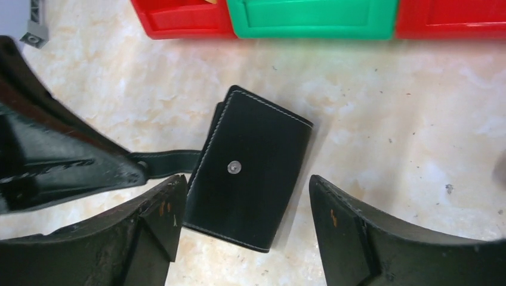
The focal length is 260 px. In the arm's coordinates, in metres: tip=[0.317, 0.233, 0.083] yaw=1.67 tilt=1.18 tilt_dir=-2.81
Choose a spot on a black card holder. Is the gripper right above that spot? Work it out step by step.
Black card holder: pixel (244, 175)
Spot straight below the gripper: (275, 186)
Error right in the image ~ -0.017 m
Error up in the image ~ 0.007 m
Image right, in the arm's axes = (cos(yaw), sin(yaw)) = (cos(1.67), sin(1.67)) = (-0.099, 0.995)
Image up, in the arm's axes = (-sin(yaw), cos(yaw)) = (-0.995, -0.099)
Move = error right * image right + error up * image up = -0.017 * (-0.099, 0.995) + 0.007 * (-0.995, -0.099) = (-0.005, -0.018) m
New position = tip + move = (0.317, 0.233) + (-0.005, -0.018) = (0.312, 0.215) m
Distance to move = sqrt((-0.005)**2 + (-0.018)**2) = 0.019 m
Lined up (within 0.02 m)? 0.019 < 0.02, so yes
